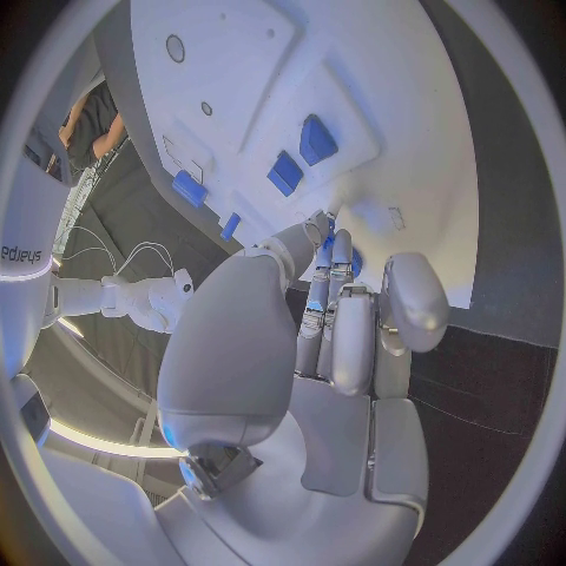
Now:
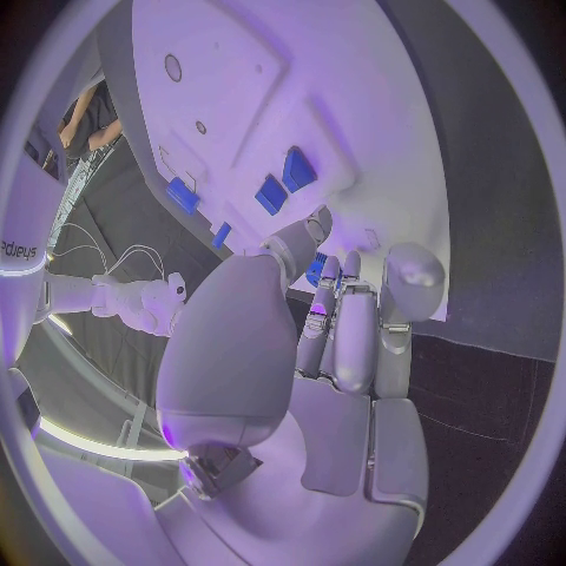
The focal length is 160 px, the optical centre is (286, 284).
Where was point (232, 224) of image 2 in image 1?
[242, 214]
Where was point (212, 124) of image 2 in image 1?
[219, 103]
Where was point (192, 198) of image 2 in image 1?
[199, 190]
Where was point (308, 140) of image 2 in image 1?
[327, 107]
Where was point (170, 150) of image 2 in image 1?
[174, 139]
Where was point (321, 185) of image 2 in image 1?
[341, 158]
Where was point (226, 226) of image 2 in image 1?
[236, 218]
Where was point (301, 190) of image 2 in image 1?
[319, 164]
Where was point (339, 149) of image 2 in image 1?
[361, 116]
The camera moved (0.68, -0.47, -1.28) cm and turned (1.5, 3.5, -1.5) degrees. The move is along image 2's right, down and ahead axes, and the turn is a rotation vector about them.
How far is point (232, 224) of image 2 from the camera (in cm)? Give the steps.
Match in image 1: (242, 214)
Lens distortion: too large to triangulate
Depth by eye ≈ 24.3 cm
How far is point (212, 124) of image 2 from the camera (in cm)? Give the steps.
Match in image 1: (219, 103)
Lens distortion: too large to triangulate
Depth by eye ≈ 10.0 cm
